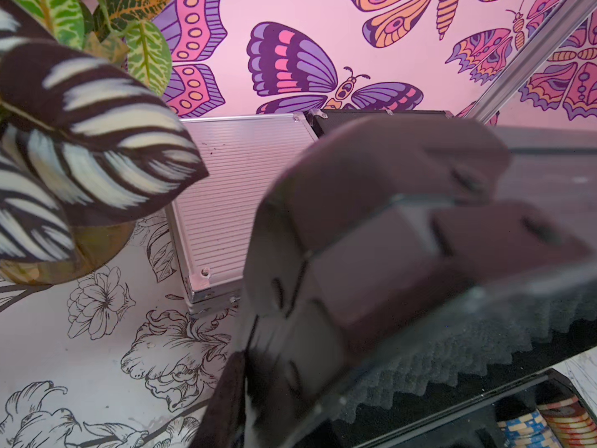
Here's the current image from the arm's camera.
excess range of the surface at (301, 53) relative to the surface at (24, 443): 0.185 meters.
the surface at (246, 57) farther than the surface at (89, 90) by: 0.266 meters.
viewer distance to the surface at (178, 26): 0.282 meters.
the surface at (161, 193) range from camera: 0.102 meters.
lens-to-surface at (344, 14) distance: 0.355 meters.
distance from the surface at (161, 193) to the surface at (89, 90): 0.038 meters.
